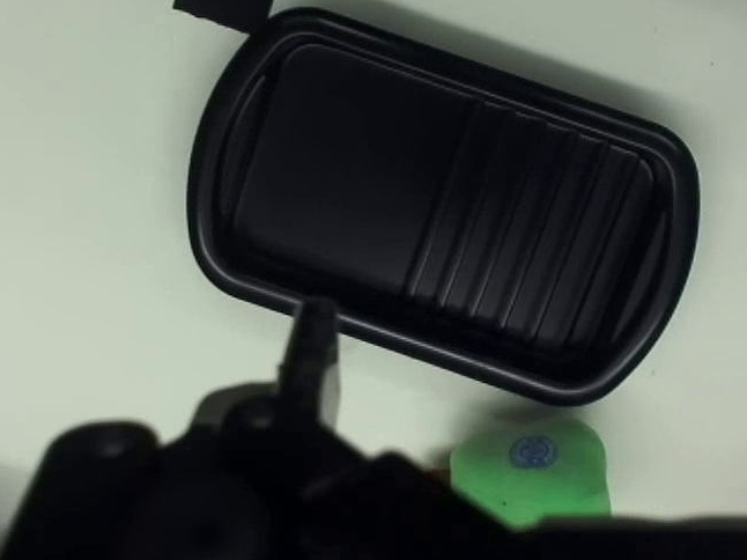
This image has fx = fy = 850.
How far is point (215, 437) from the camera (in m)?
0.114
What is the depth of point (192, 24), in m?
0.459
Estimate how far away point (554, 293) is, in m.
0.465
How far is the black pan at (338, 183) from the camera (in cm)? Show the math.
True size ≈ 26.4 cm
Edges: (198, 126), (682, 291)
Apparent size = √((682 - 198)² + (291 - 126)²) = 511 px
Distance from the camera = focal length × true size / apparent size = 850 × 26.4 / 511 = 43.9 cm
